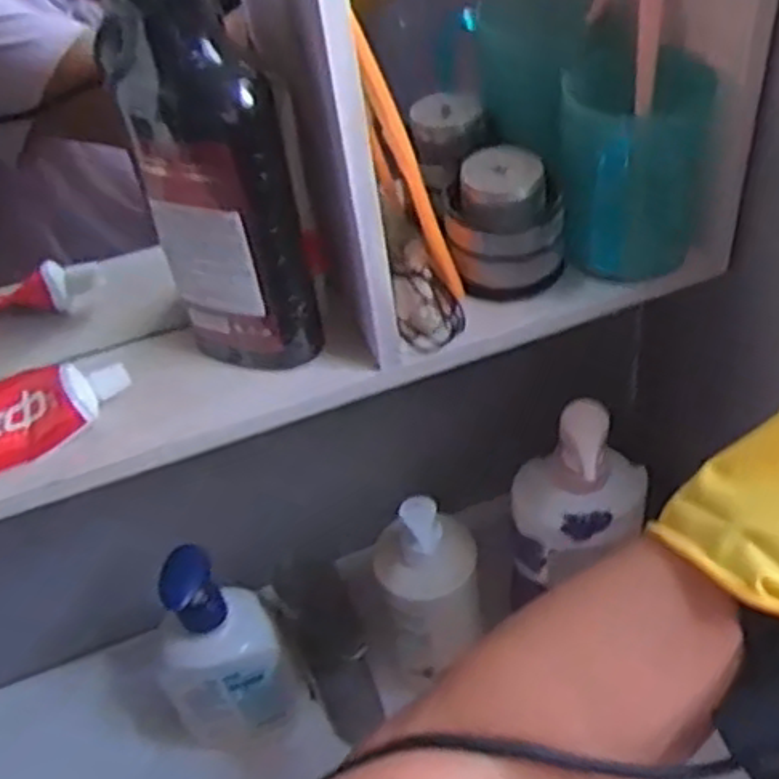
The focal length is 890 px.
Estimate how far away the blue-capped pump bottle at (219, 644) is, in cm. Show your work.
Edge pixels: (174, 548), (253, 741)
Real size ~ 14.6 cm
Apparent size = sqrt((253 - 174)**2 + (741 - 548)**2) = 209 px
Depth = focal length * real size / apparent size = 890 * 14.6 / 209 = 62.2 cm
